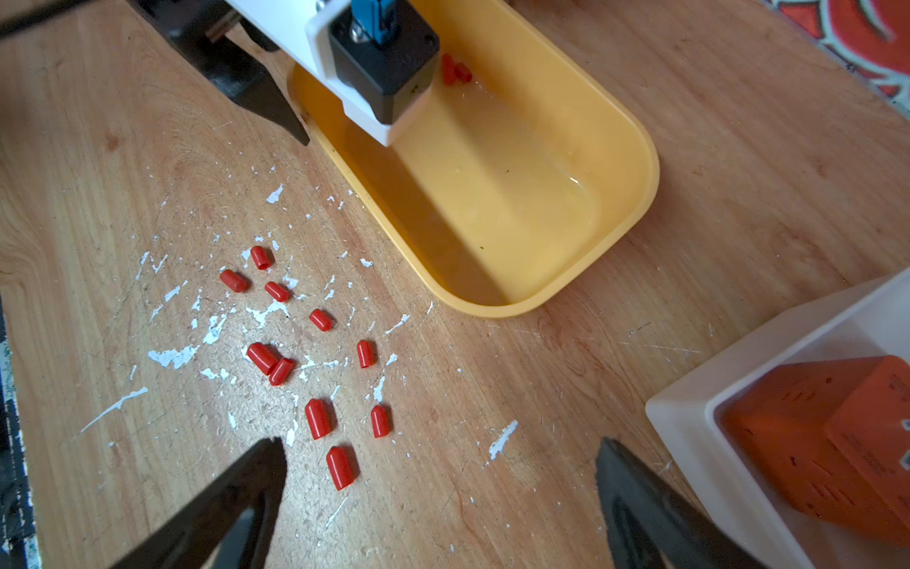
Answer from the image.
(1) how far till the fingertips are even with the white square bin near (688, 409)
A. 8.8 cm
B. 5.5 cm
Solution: B
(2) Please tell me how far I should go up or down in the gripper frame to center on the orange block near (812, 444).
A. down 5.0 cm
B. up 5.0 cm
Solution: A
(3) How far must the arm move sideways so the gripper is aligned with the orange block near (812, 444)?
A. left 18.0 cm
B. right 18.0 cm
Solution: B
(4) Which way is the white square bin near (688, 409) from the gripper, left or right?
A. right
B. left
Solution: A
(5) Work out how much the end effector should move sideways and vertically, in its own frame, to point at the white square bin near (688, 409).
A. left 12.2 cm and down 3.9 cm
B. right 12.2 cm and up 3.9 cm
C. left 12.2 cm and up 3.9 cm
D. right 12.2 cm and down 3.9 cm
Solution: D
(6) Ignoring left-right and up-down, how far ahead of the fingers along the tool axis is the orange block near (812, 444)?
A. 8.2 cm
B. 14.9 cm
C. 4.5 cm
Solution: C
